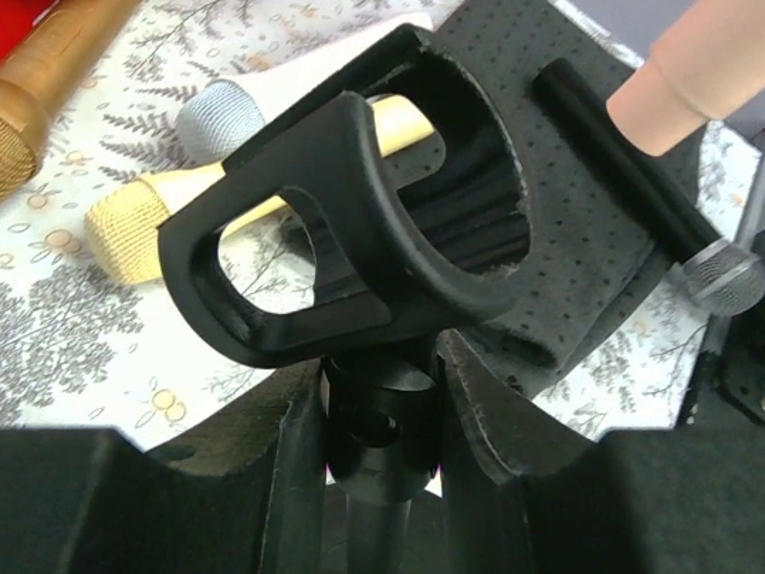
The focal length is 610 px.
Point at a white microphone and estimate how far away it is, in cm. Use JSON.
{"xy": [241, 101], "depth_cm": 32.1}
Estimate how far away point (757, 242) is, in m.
0.516
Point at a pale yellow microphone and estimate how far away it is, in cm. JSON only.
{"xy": [125, 218], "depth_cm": 26.4}
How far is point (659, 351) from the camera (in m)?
0.408
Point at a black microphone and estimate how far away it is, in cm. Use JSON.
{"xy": [723, 267], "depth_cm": 41.5}
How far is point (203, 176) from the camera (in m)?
0.289
